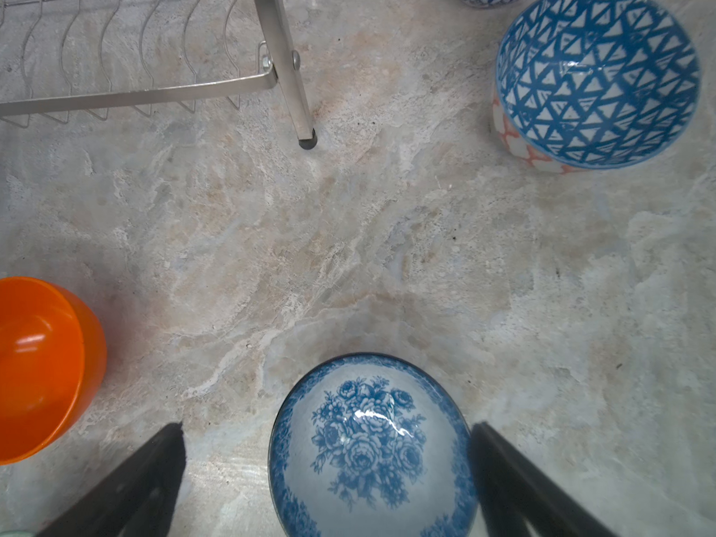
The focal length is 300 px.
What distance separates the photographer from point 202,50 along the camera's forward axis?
26.8 centimetres

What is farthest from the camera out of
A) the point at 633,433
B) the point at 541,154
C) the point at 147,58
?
the point at 147,58

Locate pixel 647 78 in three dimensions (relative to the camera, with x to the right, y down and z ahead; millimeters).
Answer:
(191, -118, 222)

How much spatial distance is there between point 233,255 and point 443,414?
189 millimetres

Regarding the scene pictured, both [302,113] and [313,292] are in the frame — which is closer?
[302,113]

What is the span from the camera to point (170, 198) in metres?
0.249

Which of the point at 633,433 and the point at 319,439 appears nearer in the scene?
the point at 319,439

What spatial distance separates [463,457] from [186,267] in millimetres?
237

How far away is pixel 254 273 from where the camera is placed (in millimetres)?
241

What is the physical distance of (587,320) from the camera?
23.9 cm

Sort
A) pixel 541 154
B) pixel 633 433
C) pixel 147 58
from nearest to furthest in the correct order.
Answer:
pixel 541 154
pixel 633 433
pixel 147 58

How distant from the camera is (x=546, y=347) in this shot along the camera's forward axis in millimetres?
236

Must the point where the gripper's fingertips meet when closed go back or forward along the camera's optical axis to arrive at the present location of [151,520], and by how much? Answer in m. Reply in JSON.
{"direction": "back", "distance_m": 0.020}

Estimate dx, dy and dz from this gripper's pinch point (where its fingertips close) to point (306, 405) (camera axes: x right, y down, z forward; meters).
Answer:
(-0.024, 0.034, 0.103)

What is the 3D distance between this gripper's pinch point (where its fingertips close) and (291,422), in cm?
10.4

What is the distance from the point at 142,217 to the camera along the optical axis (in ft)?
0.809

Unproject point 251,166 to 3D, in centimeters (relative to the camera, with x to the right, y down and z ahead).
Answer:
(-9.4, -8.3, 25.3)

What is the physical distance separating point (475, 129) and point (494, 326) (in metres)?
0.149

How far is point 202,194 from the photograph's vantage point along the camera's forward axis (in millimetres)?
250

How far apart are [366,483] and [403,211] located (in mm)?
189

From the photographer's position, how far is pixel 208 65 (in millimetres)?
266

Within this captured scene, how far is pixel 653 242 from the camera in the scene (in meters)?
0.247

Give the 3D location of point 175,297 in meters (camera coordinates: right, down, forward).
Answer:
(-0.154, 0.023, 0.238)

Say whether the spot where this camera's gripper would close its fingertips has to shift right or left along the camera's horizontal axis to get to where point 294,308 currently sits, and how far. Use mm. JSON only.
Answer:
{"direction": "left", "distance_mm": 41}

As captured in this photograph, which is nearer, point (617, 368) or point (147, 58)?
point (617, 368)

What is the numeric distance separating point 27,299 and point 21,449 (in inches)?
3.88

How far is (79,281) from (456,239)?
1.054 ft
